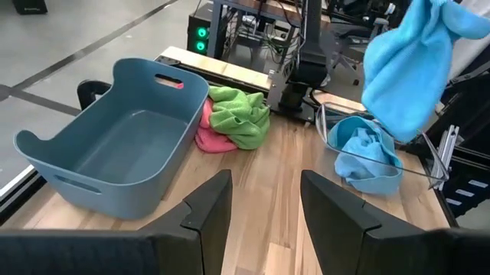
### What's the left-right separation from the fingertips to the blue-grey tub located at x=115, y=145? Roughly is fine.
left: 0.26 metres

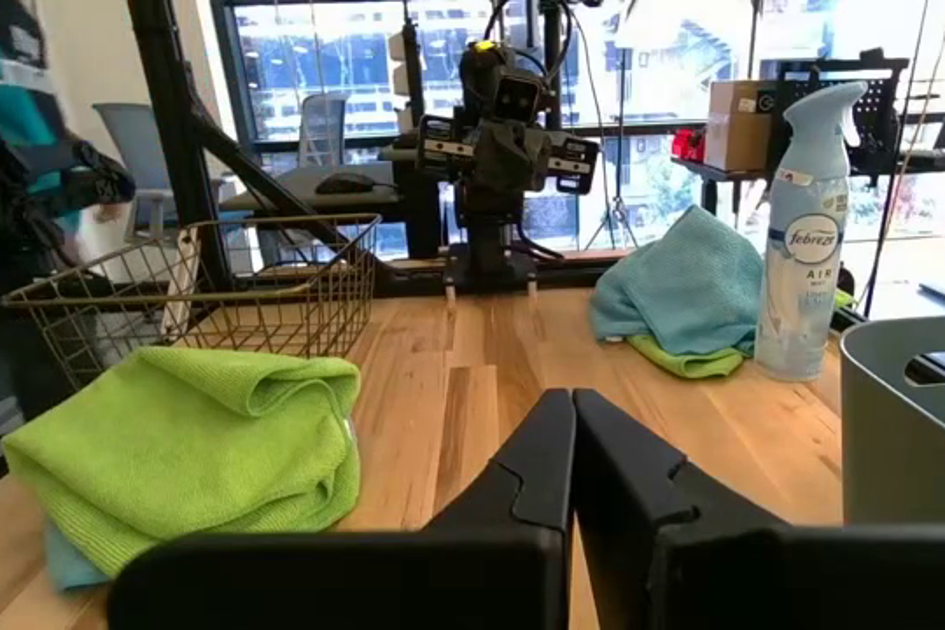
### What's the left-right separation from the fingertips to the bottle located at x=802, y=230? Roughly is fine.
right: 0.21 metres

